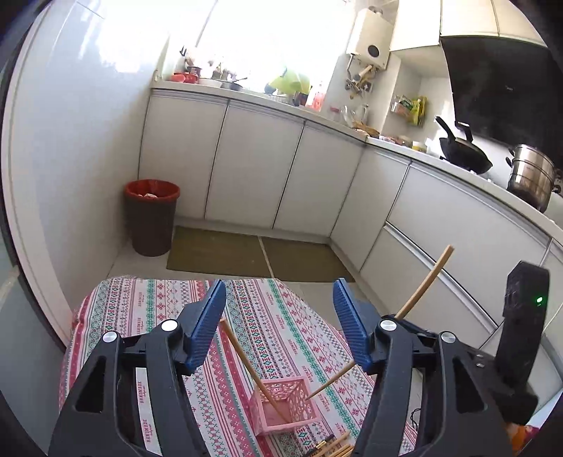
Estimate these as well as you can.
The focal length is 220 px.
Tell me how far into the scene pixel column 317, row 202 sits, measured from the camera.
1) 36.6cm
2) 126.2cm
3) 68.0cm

2)

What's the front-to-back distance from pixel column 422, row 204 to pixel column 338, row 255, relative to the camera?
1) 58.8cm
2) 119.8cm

1)

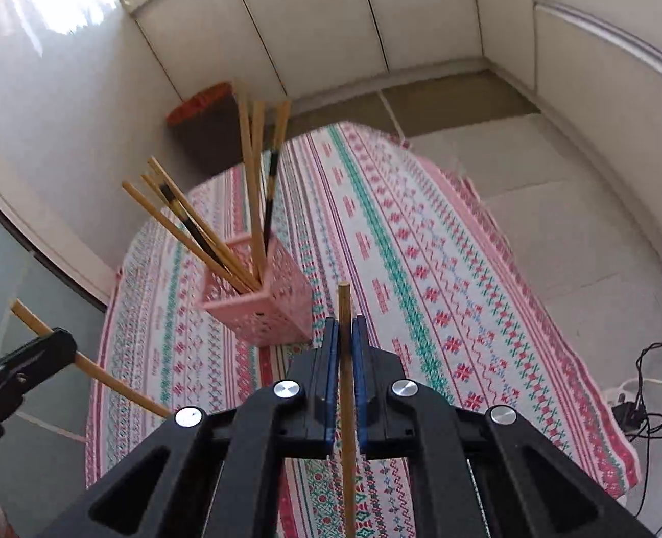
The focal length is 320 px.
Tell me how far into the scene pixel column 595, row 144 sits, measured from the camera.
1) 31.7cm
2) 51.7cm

2)

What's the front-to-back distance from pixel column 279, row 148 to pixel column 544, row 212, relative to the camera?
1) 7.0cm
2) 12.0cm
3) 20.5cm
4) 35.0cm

4)

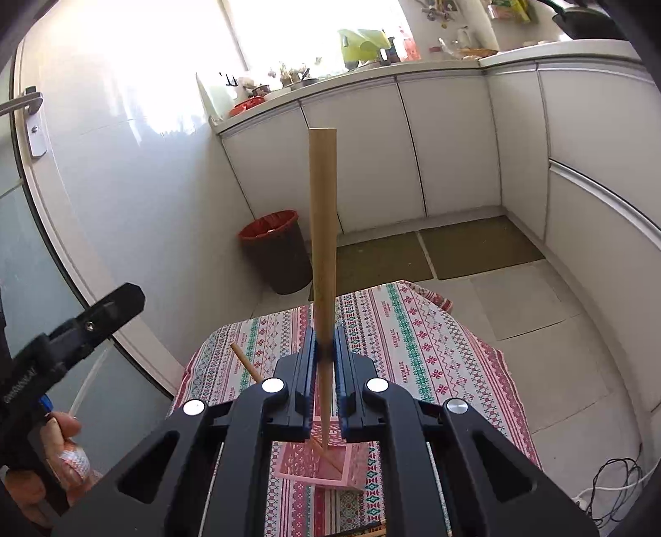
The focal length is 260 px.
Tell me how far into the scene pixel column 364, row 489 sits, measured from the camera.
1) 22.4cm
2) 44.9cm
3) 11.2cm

1)

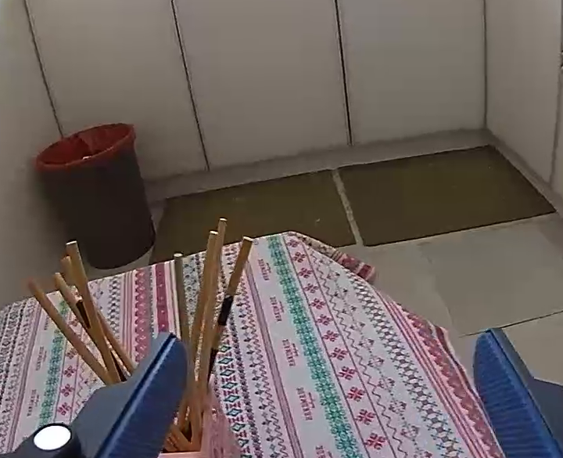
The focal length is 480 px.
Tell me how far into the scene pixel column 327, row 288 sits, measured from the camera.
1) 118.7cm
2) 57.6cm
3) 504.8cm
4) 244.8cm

2)

